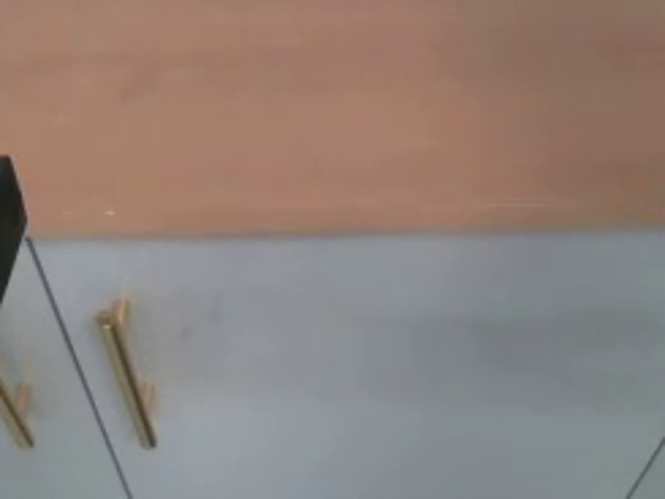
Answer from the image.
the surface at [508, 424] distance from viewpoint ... 0.659 m
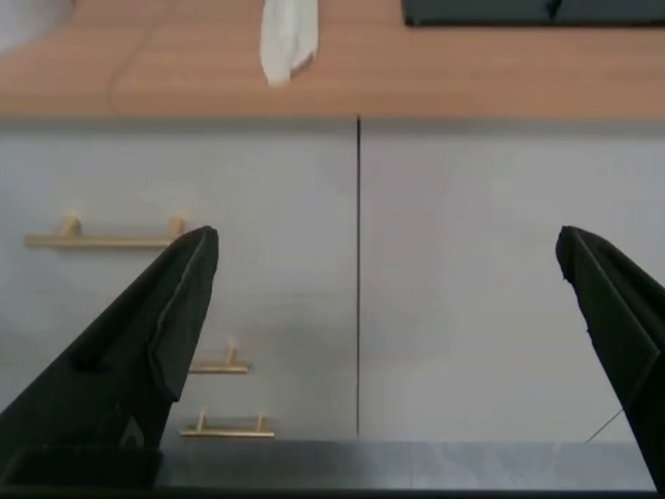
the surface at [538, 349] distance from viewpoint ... 0.607 m
